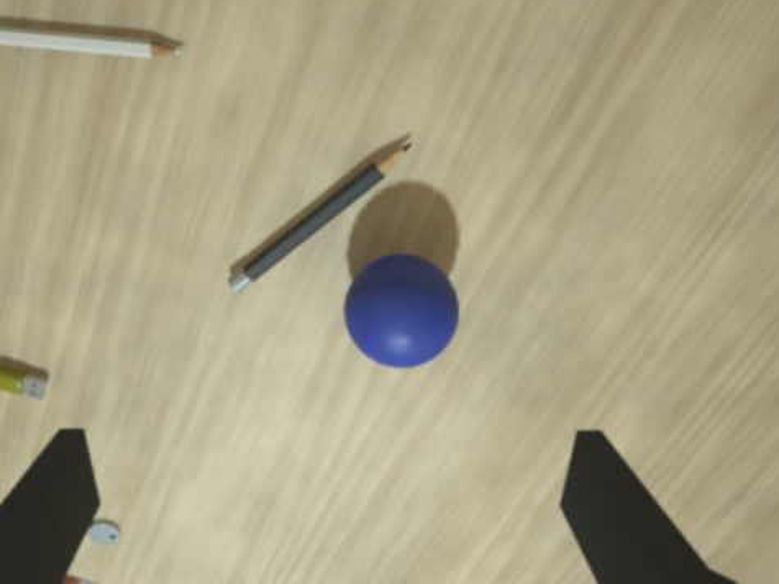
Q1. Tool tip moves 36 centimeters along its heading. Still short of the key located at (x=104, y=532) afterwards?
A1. No.

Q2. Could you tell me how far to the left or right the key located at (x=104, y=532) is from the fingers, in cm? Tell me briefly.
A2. Best guess: 14.9 centimeters to the left.

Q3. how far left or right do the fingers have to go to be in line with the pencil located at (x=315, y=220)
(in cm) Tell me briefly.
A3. Something like 0.7 centimeters to the left.

